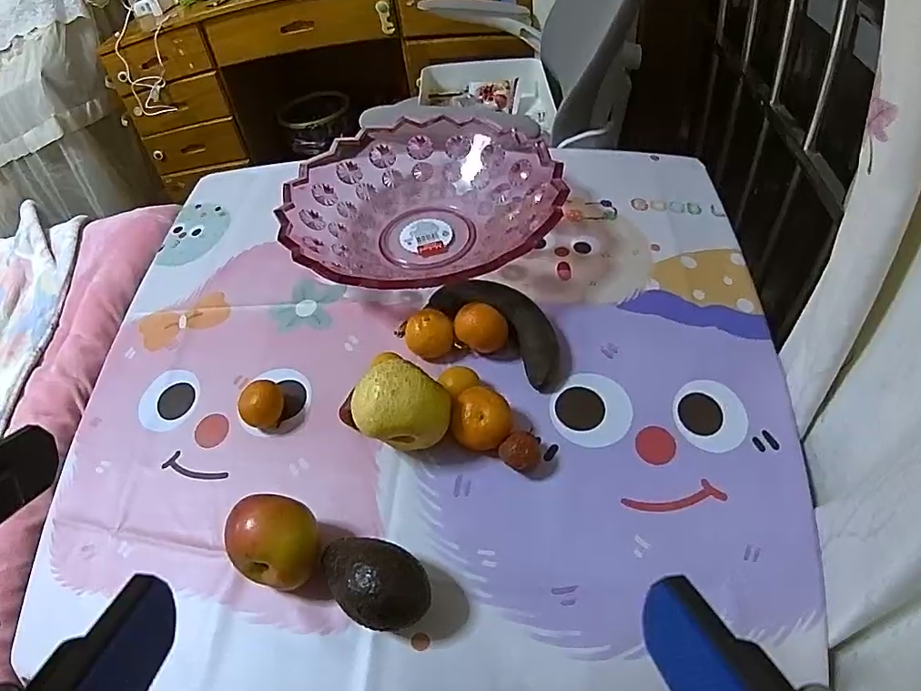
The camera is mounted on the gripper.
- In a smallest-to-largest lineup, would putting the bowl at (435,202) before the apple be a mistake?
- Yes.
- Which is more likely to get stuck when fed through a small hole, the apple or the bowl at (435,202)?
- The bowl.
